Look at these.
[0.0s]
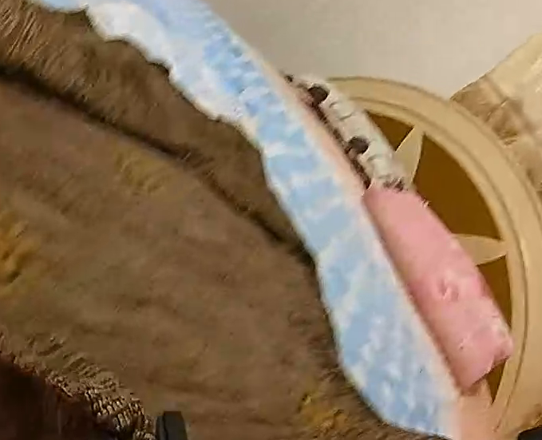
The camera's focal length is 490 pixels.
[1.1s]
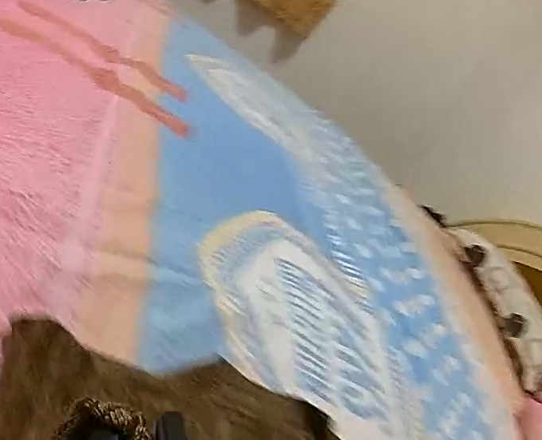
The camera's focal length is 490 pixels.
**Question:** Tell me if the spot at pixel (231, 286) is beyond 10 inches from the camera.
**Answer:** yes

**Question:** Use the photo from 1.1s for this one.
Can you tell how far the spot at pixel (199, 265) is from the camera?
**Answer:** 15.1 inches

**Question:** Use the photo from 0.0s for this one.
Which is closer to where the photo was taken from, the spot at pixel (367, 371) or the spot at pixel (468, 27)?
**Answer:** the spot at pixel (367, 371)

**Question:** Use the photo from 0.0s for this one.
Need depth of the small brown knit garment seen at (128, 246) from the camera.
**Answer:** 10.4 inches

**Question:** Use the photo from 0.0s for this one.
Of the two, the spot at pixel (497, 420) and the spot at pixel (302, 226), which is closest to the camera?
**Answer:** the spot at pixel (302, 226)

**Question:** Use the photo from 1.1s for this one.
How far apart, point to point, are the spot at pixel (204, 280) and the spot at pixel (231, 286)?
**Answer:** 1.3 inches

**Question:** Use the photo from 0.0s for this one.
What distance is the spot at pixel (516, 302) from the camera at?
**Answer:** 51.9 inches

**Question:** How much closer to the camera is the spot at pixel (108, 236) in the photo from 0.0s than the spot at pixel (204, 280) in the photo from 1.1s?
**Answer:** 4.8 inches

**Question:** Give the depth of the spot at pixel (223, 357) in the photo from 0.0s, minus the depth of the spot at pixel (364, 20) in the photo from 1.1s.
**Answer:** -63.4 inches

